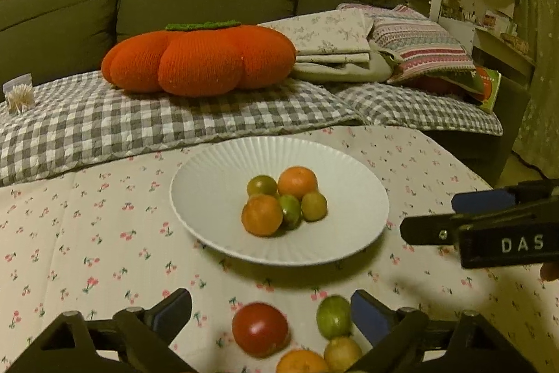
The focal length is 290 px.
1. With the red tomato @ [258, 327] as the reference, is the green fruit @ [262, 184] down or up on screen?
up
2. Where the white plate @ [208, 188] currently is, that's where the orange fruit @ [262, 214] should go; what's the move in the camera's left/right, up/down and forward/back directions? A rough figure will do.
left by 57 millimetres, then up by 28 millimetres, then forward by 48 millimetres
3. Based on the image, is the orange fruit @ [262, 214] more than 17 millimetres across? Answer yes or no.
yes
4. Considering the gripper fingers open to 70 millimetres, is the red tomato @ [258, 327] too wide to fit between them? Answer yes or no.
no
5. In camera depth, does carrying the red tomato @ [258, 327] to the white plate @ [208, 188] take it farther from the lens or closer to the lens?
farther
